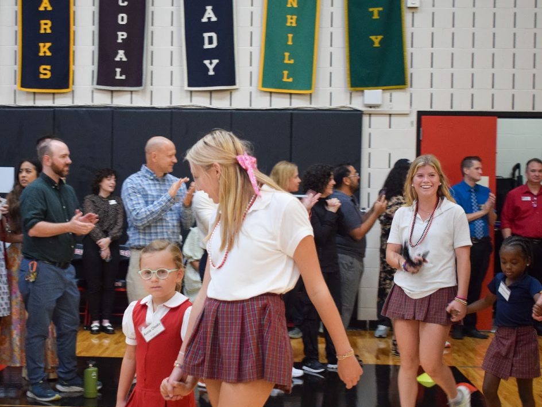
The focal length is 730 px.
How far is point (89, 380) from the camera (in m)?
4.977
